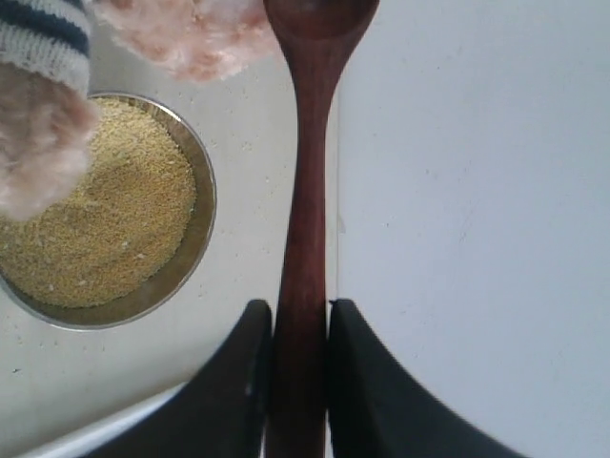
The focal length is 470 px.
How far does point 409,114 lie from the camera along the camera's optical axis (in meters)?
0.465

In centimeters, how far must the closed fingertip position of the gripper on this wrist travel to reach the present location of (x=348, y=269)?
45.0

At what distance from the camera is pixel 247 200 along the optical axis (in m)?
0.437

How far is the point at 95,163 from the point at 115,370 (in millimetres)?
169

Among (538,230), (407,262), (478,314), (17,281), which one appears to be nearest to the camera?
(17,281)

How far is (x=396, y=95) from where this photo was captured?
47.1cm

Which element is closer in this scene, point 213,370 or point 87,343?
point 213,370

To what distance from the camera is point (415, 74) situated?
0.452m

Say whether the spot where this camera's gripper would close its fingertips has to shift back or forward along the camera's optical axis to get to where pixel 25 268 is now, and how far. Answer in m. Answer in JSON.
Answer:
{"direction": "forward", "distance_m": 0.136}

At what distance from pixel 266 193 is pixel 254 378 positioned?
1.239 feet

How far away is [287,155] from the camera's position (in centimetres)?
46.9

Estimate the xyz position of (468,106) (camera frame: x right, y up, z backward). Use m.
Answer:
(0.148, 0.091, -0.423)

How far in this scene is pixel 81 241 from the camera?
0.929 feet

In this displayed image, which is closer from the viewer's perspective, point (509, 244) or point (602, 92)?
point (602, 92)

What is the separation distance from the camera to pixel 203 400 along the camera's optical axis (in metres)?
0.074

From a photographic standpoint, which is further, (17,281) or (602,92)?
(602,92)

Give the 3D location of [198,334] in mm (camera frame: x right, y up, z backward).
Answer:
(-92, -111, -417)

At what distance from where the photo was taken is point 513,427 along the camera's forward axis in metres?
0.455

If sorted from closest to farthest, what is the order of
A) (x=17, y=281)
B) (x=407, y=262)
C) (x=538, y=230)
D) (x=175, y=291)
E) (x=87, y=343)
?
(x=17, y=281) < (x=175, y=291) < (x=87, y=343) < (x=538, y=230) < (x=407, y=262)

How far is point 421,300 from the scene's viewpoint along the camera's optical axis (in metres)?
0.503

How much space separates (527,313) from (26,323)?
39.8 centimetres

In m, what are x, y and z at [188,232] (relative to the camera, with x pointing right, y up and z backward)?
(-0.080, -0.017, -0.330)

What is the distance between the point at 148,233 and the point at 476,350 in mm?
340

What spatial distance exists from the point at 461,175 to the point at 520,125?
0.068 meters

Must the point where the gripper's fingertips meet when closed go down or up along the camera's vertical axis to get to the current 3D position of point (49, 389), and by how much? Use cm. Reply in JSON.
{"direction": "down", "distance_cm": 9.1}

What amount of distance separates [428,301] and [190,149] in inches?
12.16

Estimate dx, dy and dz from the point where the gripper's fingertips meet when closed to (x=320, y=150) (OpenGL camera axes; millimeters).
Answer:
(5, 48, -8)
